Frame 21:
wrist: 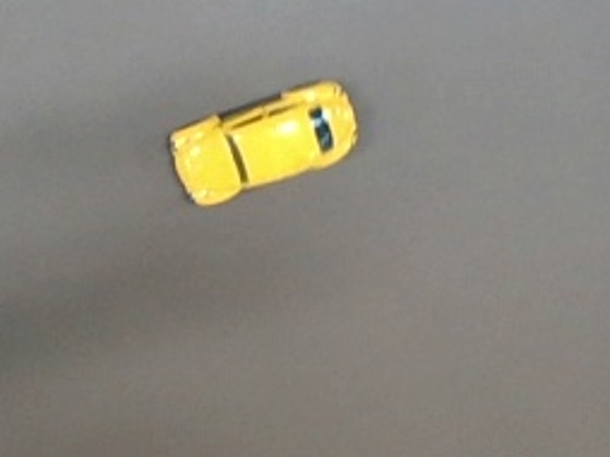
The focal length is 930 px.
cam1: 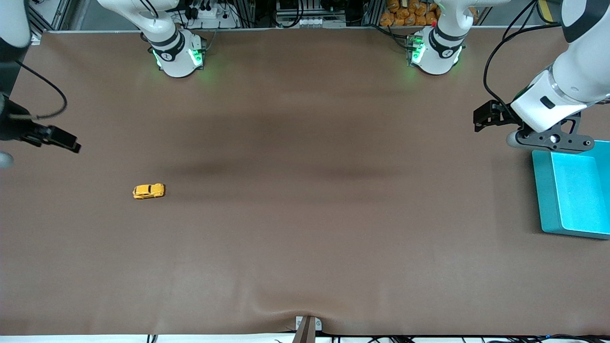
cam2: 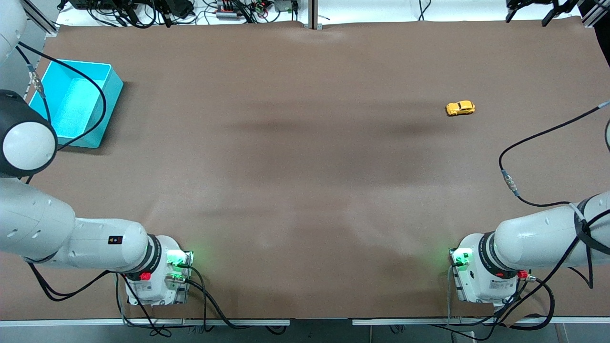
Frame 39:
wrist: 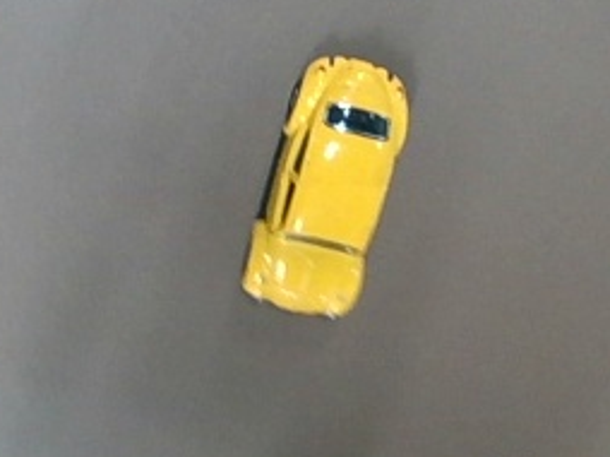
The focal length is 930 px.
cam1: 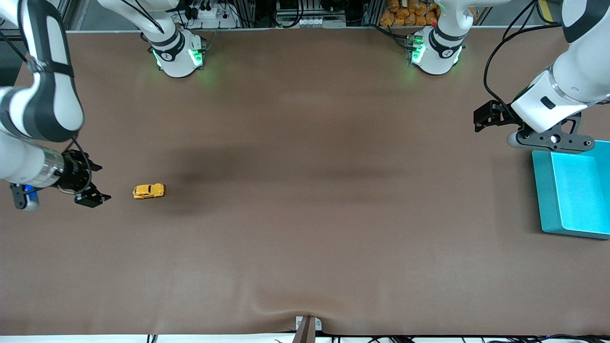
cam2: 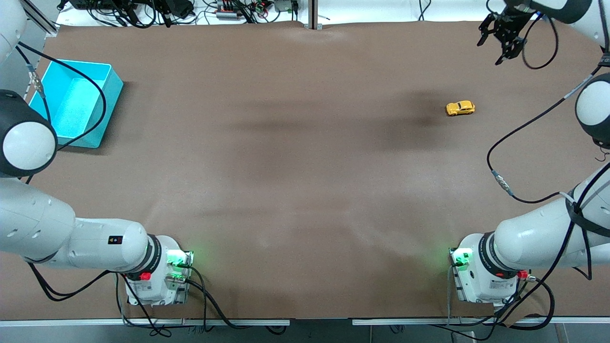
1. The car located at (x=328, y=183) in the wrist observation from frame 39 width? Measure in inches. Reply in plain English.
It's about 1.8 in across.
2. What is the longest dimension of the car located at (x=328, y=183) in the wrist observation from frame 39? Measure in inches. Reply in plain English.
Approximately 4.2 in.
